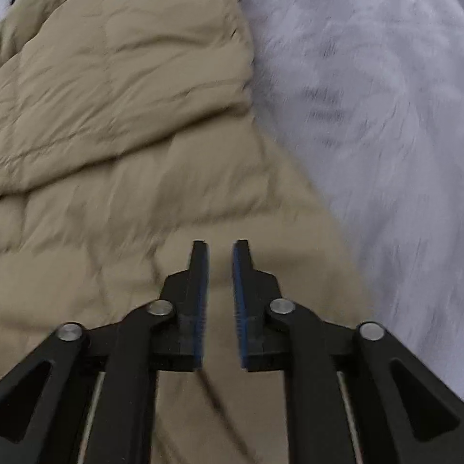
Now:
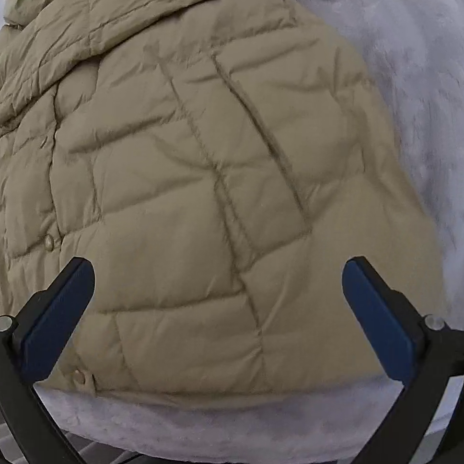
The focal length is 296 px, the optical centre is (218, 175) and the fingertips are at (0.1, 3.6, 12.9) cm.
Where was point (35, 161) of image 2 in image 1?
out of view
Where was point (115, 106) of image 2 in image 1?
[40, 286]
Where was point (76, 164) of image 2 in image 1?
[9, 337]
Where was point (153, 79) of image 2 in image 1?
[78, 262]
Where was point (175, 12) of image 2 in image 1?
[105, 161]
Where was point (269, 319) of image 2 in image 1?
out of view
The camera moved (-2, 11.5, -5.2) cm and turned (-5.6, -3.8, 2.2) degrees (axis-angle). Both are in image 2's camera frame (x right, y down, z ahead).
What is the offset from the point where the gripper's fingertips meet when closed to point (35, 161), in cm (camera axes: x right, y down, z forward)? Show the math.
Same point in image 1: out of view, so can't triangulate
Estimated depth ~ 25.5 cm
Right of the camera ~ -18.2 cm
Down from the camera ~ -1.4 cm
From the fingertips = (right, down, depth) - fingertips = (-18.2, -1.4, 25.5) - (0.1, 3.6, 12.9) = (-18.3, -5.0, 12.6) cm
Between the fingers? no
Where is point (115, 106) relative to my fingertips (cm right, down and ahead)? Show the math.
Same point in image 1: (40, 286)
Lens distortion: too large to triangulate
Estimated depth ~ 22.3 cm
Right of the camera ~ -8.3 cm
Down from the camera ~ -5.5 cm
From the fingertips = (right, down, depth) - fingertips = (-8.3, -5.5, 22.3) - (0.1, 3.6, 12.9) = (-8.4, -9.1, 9.4) cm
Between the fingers? no
